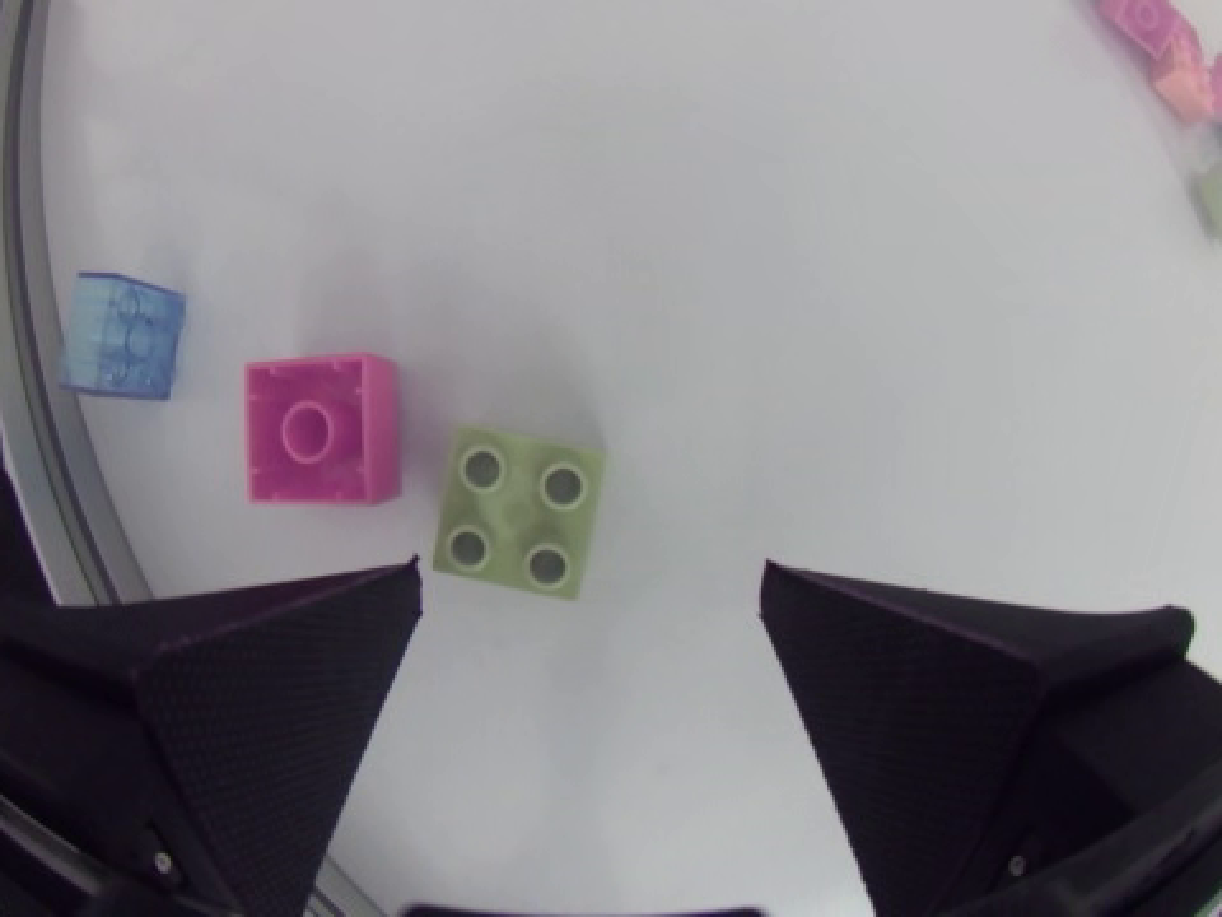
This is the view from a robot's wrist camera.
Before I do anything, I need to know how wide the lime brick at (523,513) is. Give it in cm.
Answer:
Roughly 3.0 centimeters.
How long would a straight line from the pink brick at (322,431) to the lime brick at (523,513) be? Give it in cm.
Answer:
Roughly 4.7 centimeters.
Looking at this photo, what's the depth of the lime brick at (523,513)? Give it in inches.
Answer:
Roughly 4.4 inches.
